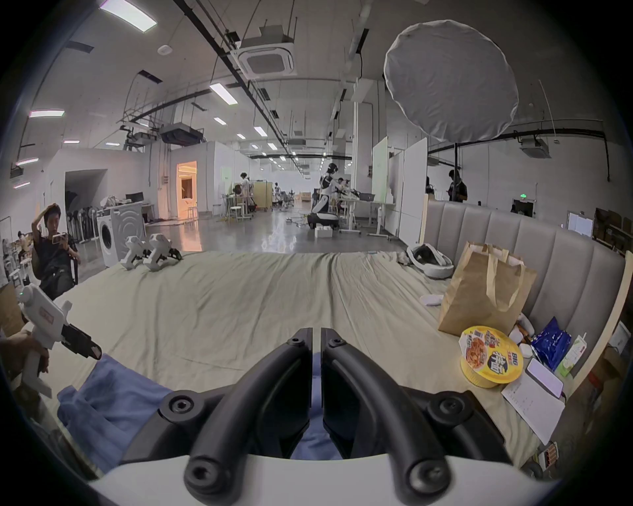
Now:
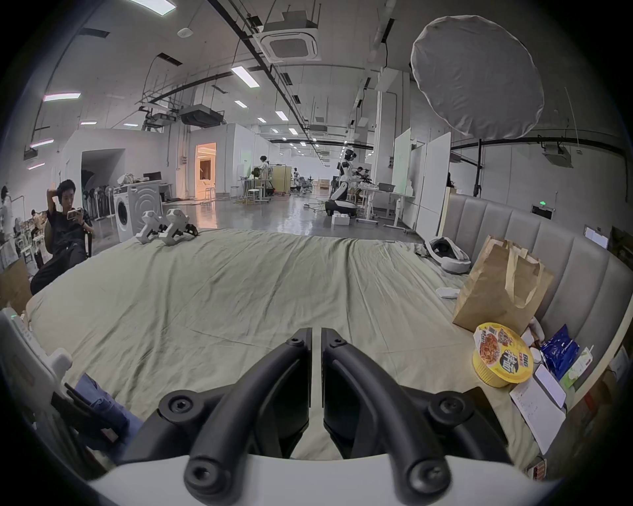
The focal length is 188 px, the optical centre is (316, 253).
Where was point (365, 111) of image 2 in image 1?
[342, 122]
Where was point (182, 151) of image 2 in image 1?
[164, 170]
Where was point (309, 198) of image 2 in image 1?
[291, 212]
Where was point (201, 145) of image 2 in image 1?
[182, 163]
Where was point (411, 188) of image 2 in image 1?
[391, 195]
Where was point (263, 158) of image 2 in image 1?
[243, 175]
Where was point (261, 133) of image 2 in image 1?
[241, 149]
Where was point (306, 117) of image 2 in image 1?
[284, 132]
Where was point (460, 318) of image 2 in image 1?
[444, 324]
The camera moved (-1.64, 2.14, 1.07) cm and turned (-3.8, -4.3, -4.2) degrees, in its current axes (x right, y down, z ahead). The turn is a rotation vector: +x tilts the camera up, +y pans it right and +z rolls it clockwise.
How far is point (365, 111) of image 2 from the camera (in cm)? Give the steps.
In image 1: (342, 122)
Lens distortion: too large to triangulate
Depth ≈ 547.7 cm
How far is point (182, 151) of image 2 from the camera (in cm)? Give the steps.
In image 1: (164, 170)
Lens distortion: too large to triangulate
Depth ≈ 544.5 cm
